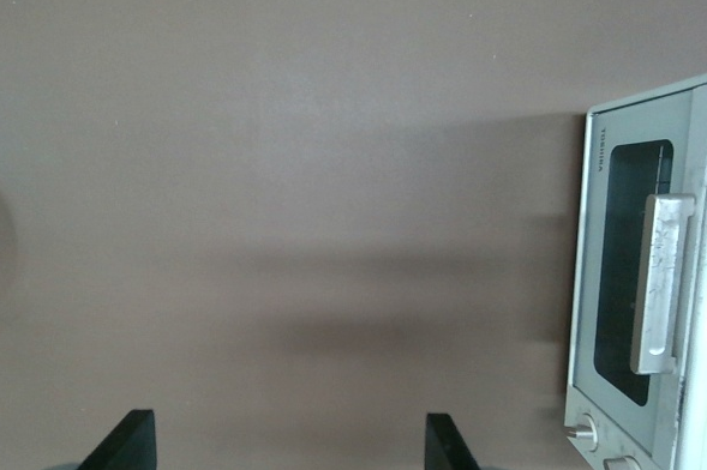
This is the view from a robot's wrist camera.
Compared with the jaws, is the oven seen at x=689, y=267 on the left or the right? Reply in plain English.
To bring the tool in line with the oven seen at x=689, y=267, nudge it right.
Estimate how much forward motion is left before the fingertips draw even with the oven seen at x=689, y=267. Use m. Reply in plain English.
The axial distance from the jaws to the oven seen at x=689, y=267 is 0.173 m.
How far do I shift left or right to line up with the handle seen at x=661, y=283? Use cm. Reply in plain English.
Laterally, the handle seen at x=661, y=283 lies away from the gripper tips by 24.9 cm to the right.
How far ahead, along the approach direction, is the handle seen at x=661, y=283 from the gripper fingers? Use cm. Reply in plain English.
Depth-wise, along the approach, the handle seen at x=661, y=283 lies in front of the fingers by 17.9 cm.
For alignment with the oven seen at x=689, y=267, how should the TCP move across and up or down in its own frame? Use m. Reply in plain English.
The sideways and vertical offset from the gripper's axis to the oven seen at x=689, y=267 is 0.263 m to the right and 0.022 m up.
